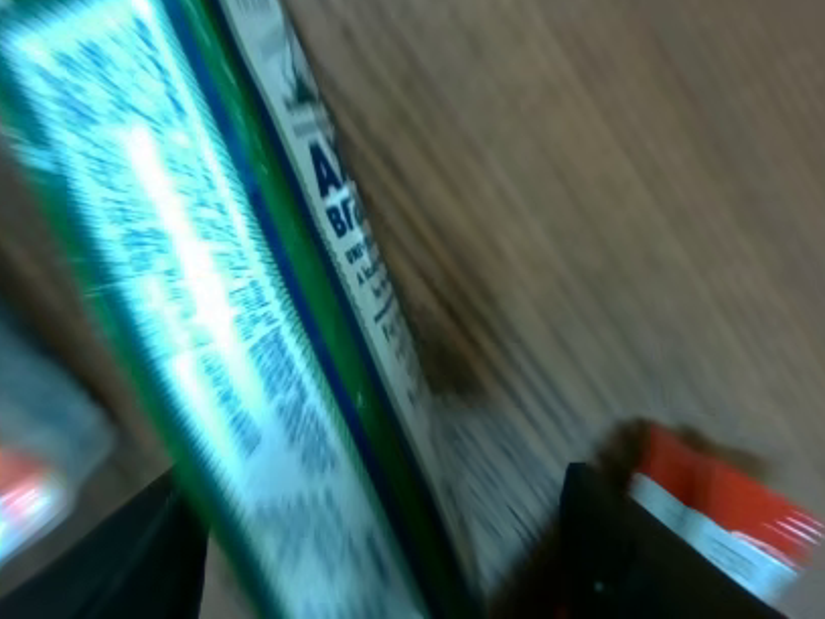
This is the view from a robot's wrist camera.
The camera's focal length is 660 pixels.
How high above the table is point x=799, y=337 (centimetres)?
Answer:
0.0
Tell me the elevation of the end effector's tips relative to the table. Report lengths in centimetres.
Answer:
2.1
